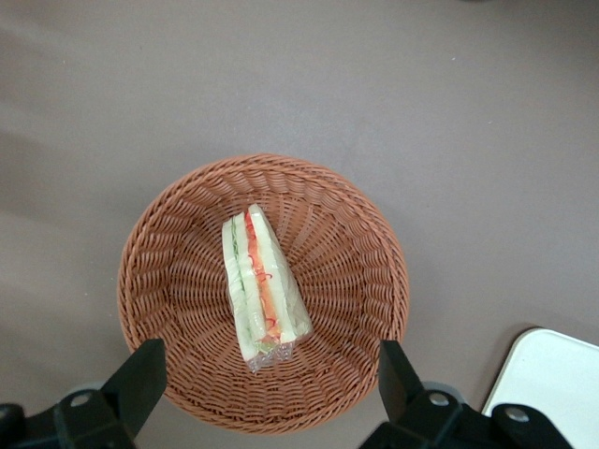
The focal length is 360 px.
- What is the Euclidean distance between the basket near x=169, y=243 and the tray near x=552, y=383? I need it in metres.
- about 0.477m
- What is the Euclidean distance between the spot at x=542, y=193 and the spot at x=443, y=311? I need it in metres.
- about 0.173m
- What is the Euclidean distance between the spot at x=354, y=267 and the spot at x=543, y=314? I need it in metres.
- about 0.235m
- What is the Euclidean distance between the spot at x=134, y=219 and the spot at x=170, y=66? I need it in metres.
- about 0.169m
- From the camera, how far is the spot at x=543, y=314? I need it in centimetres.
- about 42.5cm
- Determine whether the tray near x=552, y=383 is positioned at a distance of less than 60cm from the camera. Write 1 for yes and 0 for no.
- 1
